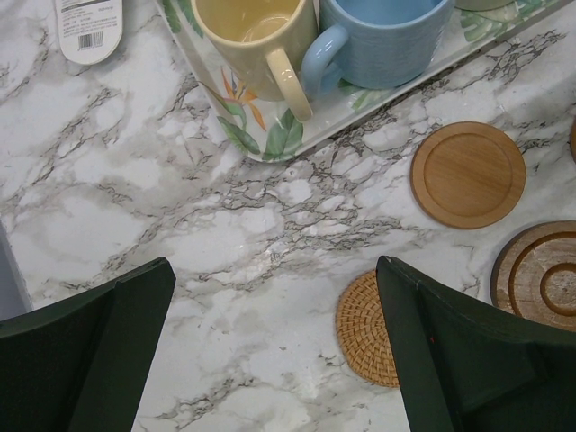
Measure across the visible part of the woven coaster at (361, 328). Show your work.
Real span ≈ 8.4 cm
Edge pixels: (352, 282), (372, 382)
Span in the image = √((372 − 352)² + (382 − 282)²) = 102 px
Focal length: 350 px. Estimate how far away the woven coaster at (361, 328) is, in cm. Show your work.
Depth = focal length × real span ÷ span in the image = 350 × 8.4 ÷ 102 = 28.8 cm
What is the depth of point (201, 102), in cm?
33.7
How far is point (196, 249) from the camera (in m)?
0.33
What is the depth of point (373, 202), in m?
0.31
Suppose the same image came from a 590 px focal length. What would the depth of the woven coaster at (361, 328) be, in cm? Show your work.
Depth = focal length × real span ÷ span in the image = 590 × 8.4 ÷ 102 = 48.6 cm
